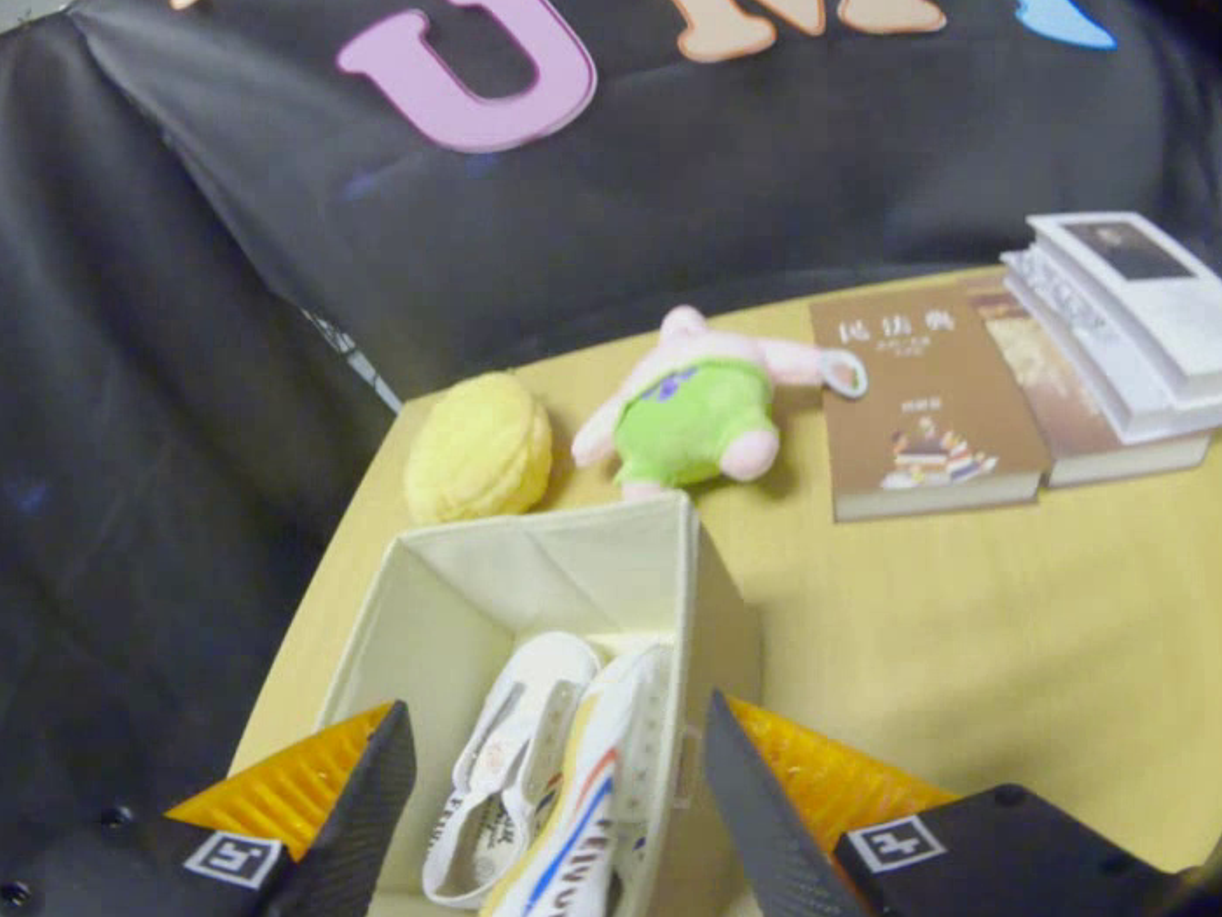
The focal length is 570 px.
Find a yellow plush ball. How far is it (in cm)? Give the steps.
Position in the image: (482, 453)
Edges: (409, 456), (551, 436)
Size in pixels = sqrt((551 - 409)^2 + (456 - 436)^2) = 143 px
Physical size: about 14.0 cm
Depth = focal length * physical size / size in pixels = 570 * 14.0 / 143 = 55.8 cm
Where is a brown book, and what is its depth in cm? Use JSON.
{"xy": [940, 449], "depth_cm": 34.8}
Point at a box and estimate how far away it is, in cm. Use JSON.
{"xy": [606, 572], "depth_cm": 33.2}
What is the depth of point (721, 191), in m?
0.600
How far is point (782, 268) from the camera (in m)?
0.665
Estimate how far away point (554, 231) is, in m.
0.706
